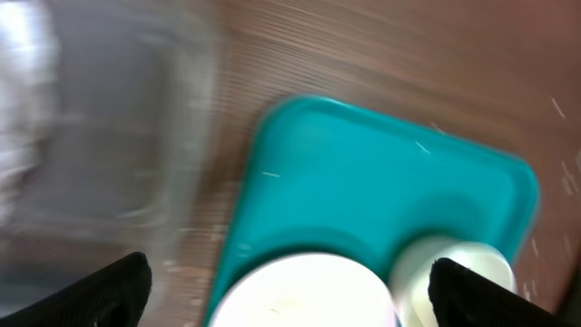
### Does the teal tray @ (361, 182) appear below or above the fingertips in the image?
Above.

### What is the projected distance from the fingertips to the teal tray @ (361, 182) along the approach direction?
17.6 cm.

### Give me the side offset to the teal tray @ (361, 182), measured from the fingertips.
6.7 cm right.

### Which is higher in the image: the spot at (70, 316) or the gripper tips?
The gripper tips.

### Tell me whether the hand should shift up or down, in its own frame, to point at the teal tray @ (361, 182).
Down.

